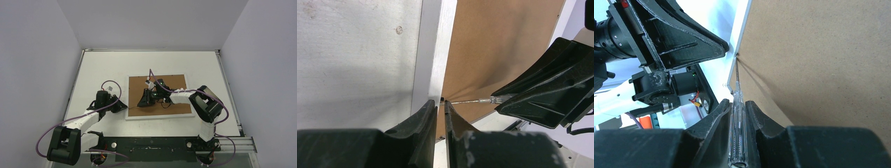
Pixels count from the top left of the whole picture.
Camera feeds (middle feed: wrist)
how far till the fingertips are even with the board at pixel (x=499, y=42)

11.7 cm

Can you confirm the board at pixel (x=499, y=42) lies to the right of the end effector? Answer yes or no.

yes

